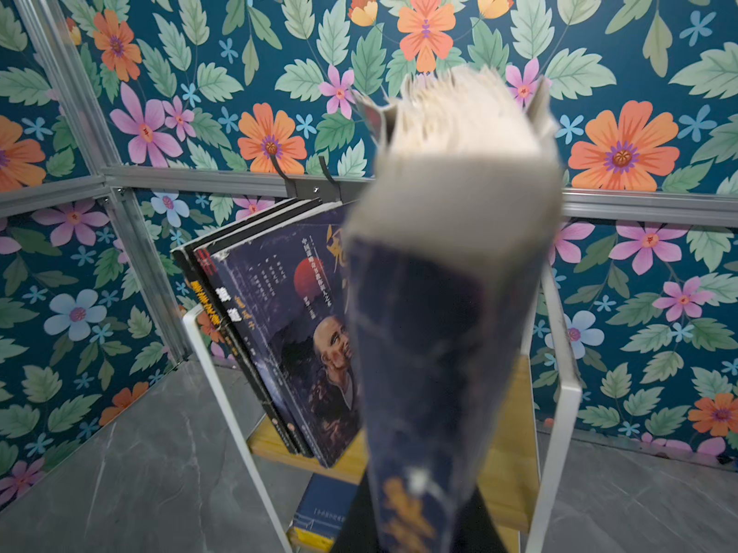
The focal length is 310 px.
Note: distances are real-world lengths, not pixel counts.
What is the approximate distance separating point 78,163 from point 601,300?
3.006 feet

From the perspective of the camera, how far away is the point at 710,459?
1.485ft

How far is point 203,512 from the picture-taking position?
0.508 meters

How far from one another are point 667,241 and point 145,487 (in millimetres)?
846

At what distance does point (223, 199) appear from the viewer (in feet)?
2.010

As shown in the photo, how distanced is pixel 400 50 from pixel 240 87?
0.254 metres

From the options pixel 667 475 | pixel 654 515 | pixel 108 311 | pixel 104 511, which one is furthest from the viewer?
pixel 108 311

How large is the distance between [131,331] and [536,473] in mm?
817

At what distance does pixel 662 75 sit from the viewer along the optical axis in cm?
29.5

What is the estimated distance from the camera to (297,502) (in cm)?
49.9

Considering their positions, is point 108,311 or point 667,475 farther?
point 108,311

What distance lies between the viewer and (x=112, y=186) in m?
0.651

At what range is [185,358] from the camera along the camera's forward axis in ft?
2.783

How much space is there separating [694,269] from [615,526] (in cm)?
35.4

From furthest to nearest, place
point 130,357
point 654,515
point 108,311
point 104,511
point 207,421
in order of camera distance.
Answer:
point 130,357 → point 108,311 → point 207,421 → point 104,511 → point 654,515

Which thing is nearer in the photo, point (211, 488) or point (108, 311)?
point (211, 488)

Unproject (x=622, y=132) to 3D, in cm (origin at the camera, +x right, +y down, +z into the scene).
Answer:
(30.8, -16.5, 33.3)

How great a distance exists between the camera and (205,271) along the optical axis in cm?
25.9

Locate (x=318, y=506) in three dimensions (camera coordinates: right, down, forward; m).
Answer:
(-0.058, 0.263, 0.402)

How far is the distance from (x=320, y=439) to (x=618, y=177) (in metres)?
0.450

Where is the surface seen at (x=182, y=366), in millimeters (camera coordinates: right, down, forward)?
(-414, 191, 787)

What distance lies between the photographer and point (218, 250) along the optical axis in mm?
250

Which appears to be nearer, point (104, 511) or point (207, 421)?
point (104, 511)
